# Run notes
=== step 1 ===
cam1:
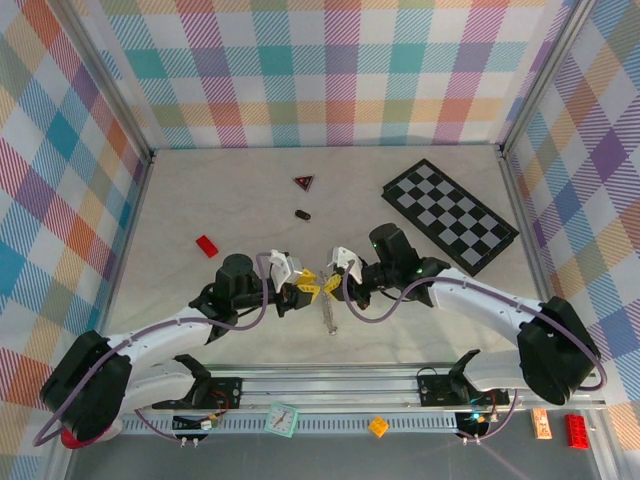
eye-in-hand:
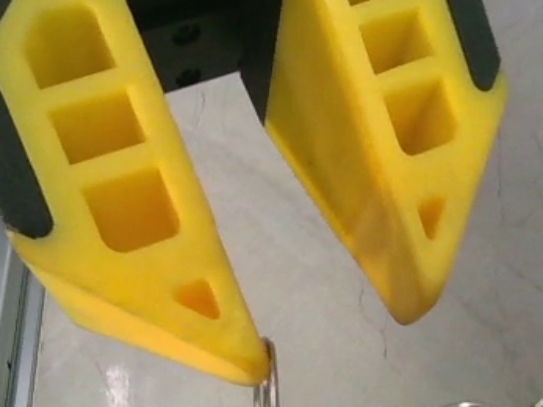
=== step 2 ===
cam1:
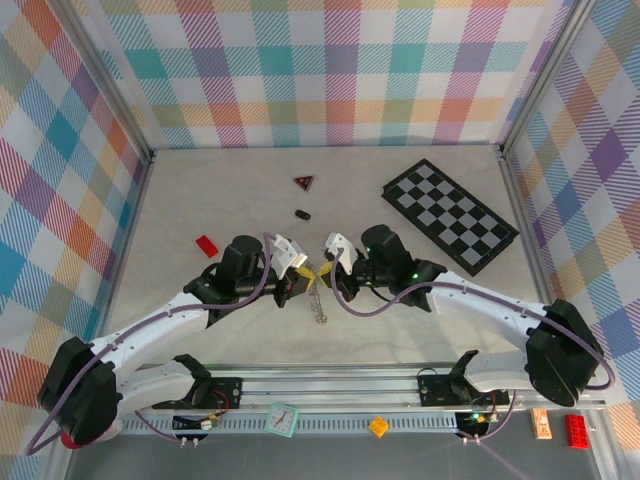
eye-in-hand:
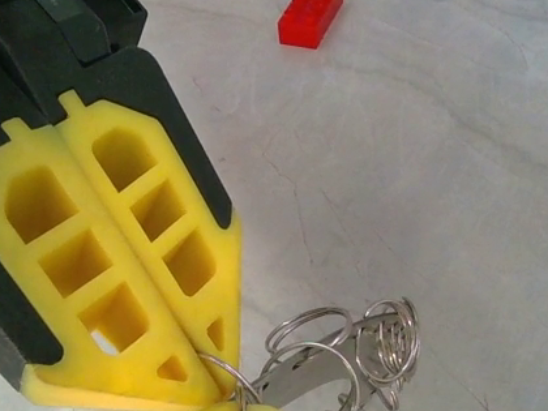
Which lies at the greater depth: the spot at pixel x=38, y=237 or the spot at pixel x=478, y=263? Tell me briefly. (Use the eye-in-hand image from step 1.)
My answer is the spot at pixel x=478, y=263.

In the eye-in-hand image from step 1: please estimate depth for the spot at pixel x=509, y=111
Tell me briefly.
It's 12.4 in away.

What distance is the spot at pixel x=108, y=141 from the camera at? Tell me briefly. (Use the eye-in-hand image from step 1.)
Depth: 3.4 in.

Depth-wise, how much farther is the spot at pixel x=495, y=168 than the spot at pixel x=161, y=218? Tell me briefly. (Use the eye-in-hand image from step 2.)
Approximately 8.8 in.

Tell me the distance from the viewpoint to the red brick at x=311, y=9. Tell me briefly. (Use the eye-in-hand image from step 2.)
I'd say 16.1 in.

